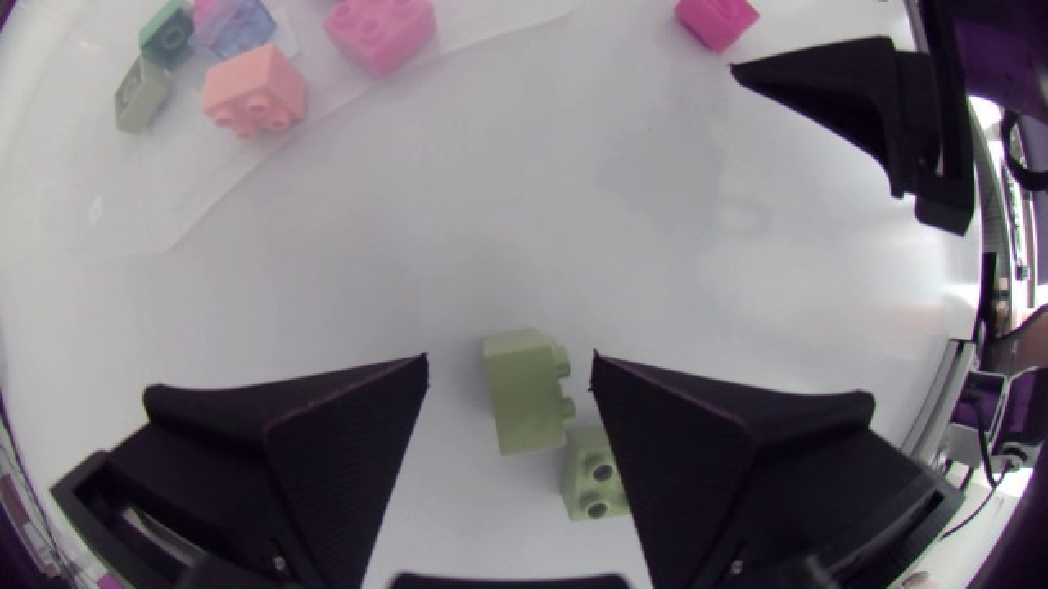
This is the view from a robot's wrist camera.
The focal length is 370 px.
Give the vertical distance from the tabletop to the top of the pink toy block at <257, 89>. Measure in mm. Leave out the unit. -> 35
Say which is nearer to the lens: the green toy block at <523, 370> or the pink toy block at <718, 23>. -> green toy block
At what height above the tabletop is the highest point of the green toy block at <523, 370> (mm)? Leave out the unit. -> 32
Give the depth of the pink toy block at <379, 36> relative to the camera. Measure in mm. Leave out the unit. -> 107
